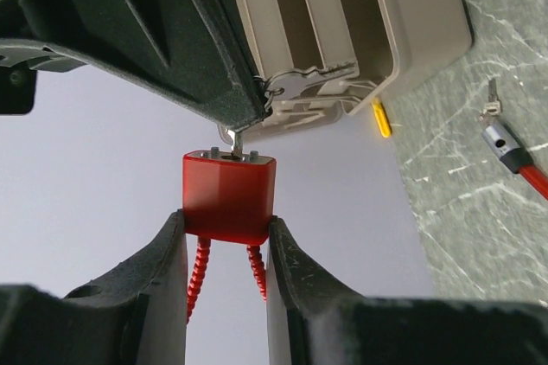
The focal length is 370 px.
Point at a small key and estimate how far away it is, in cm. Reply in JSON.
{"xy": [295, 81], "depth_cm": 13.3}
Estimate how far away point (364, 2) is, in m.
0.500
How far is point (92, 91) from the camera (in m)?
0.716
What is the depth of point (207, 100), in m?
0.128
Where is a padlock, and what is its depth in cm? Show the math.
Location: (228, 181)
Endpoints: (182, 192), (273, 199)
Size in the image = √((273 - 182)² + (199 - 192)²) = 91 px
Real size ≈ 3.3 cm
Depth = focal length × real size / size in the image = 370 × 3.3 / 91 = 13.4 cm
